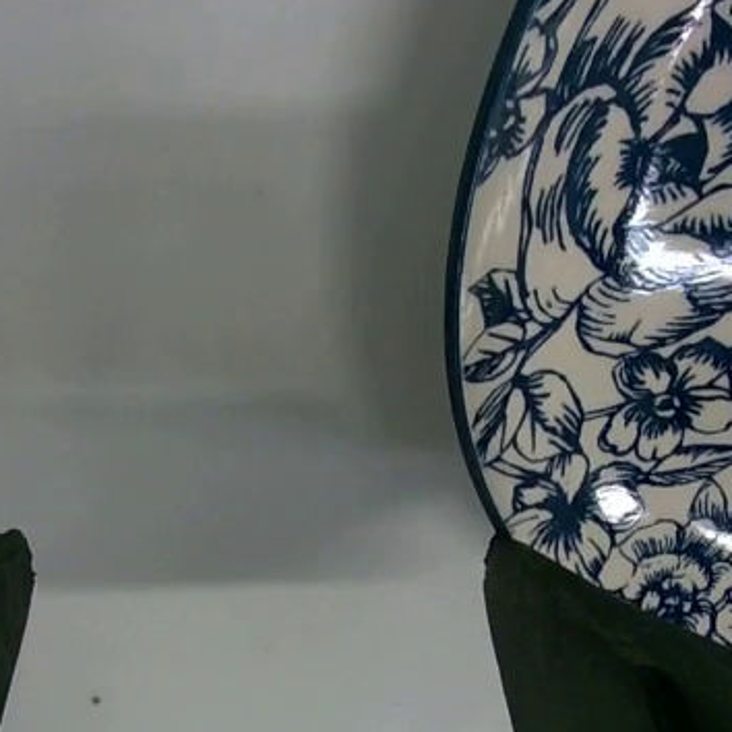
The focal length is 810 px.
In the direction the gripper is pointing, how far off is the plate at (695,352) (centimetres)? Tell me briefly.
It's 2.3 centimetres.

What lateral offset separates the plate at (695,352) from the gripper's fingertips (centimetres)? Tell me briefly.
Approximately 7.8 centimetres to the right.

